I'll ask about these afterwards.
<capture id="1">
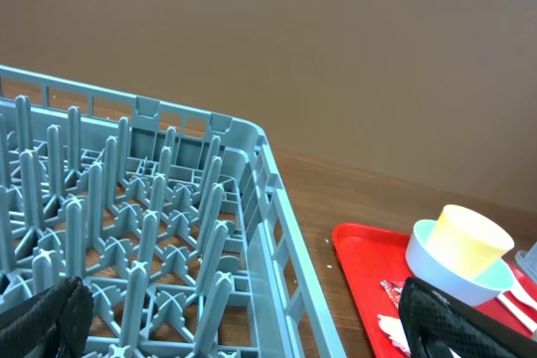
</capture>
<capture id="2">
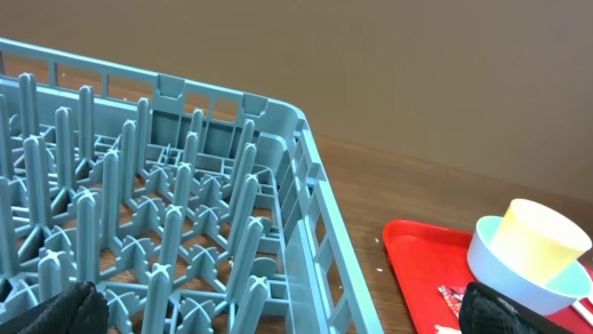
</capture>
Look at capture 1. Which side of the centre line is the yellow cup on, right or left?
right

